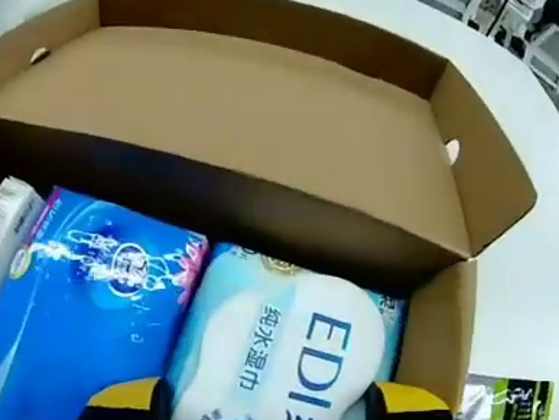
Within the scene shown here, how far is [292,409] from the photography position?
0.093 meters

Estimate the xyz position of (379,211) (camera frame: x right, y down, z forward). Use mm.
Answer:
(38, 0, 111)

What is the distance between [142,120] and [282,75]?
0.087 meters

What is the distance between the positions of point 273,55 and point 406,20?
462mm

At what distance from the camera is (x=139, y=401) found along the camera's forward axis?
0.072 meters

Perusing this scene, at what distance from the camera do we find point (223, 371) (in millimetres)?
98

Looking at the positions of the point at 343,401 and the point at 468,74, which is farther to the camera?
the point at 468,74

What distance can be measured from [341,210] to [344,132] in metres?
0.049

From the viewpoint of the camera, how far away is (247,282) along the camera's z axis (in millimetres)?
120

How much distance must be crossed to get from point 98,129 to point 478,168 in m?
0.176

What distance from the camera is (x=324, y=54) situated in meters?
0.203

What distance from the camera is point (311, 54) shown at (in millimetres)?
204

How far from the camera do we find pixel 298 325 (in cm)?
11.2

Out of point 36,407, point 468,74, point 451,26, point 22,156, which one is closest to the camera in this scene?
point 36,407

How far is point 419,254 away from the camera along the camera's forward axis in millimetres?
117

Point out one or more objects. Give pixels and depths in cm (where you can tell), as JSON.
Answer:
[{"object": "open brown corrugated-cardboard shoe box", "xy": [247, 127], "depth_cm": 12.9}, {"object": "green-and-silver foil sachet", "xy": [507, 404]}, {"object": "shiny bright-blue plastic packet", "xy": [81, 315], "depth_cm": 9.9}]

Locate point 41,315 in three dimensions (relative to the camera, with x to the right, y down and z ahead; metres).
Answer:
(-0.102, 0.043, 0.095)
